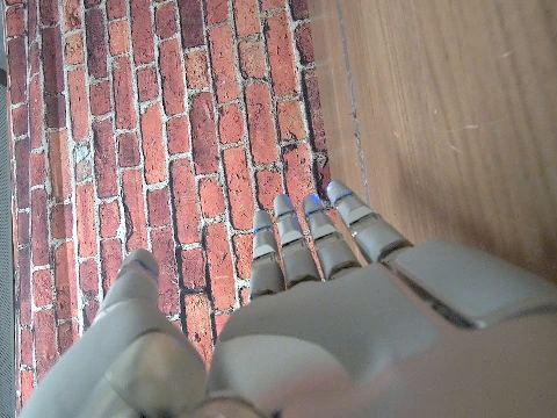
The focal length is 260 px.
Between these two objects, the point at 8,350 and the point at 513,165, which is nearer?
the point at 513,165

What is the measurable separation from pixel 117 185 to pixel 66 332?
0.37m

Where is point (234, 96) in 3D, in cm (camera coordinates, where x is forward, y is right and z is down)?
(61.5, -10.7, -24.5)

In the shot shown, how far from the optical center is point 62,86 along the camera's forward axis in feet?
2.18

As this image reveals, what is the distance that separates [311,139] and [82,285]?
650 mm

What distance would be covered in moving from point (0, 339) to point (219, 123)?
1.45m

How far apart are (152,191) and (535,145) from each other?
0.65m

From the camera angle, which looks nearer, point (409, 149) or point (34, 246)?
point (409, 149)

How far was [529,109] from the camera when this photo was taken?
0.10m

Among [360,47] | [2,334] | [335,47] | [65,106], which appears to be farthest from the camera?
[2,334]

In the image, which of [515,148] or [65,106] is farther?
[65,106]

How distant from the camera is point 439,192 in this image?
15.5 centimetres

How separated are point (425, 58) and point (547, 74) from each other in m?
0.08

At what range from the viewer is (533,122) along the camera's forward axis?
94 millimetres

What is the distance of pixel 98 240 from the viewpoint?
2.000 ft

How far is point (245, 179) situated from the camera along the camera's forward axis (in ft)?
1.95

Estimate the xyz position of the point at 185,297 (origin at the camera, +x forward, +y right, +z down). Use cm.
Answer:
(57.8, -22.0, 19.0)

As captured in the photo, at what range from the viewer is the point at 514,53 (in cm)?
9.8

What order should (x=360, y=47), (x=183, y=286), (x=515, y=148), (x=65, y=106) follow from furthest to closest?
(x=65, y=106) > (x=183, y=286) > (x=360, y=47) > (x=515, y=148)

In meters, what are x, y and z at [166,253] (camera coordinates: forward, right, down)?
(0.591, -0.270, 0.098)

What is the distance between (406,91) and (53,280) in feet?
2.69

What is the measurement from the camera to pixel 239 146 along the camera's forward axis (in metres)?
0.60

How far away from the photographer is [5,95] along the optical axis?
1.26 meters
